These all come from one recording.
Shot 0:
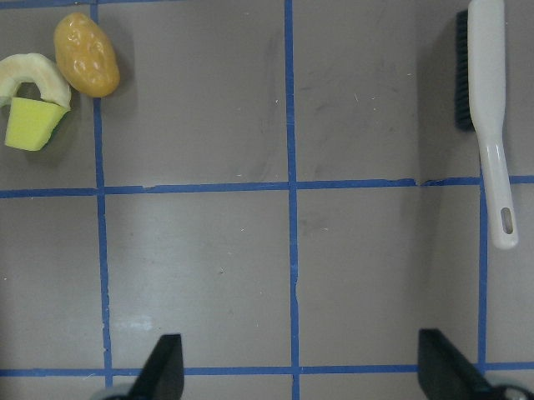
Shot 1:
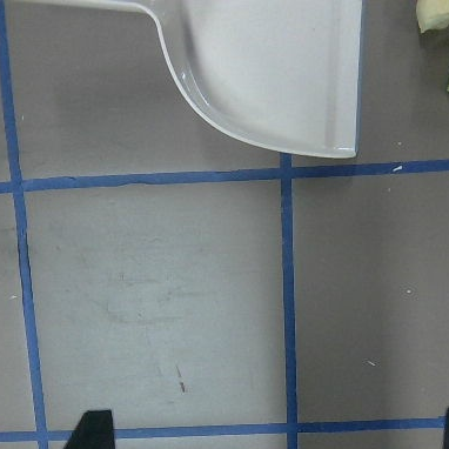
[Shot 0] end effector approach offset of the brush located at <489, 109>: 279 mm
